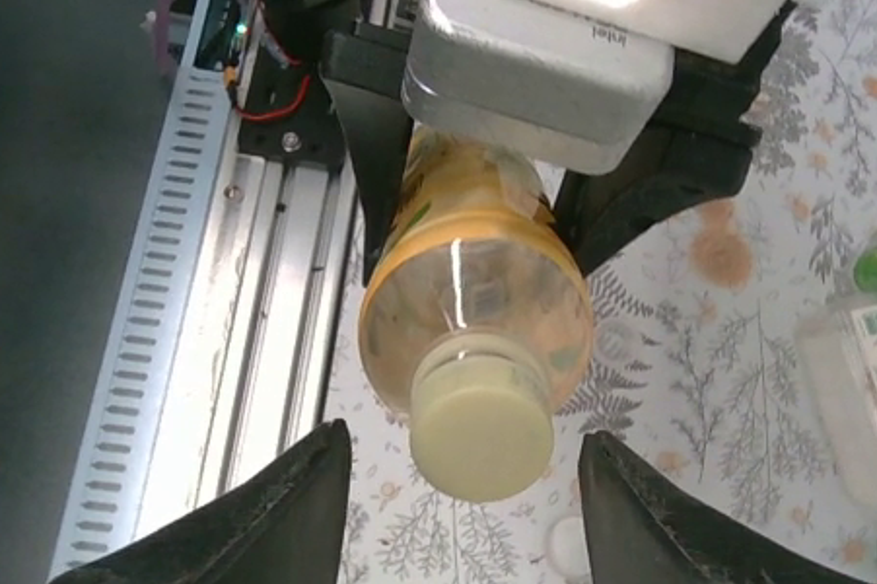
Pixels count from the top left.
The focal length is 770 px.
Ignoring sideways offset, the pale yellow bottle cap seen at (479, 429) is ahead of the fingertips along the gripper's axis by 0.006 meters.
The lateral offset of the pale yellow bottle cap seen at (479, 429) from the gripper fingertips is 0.003 meters right.
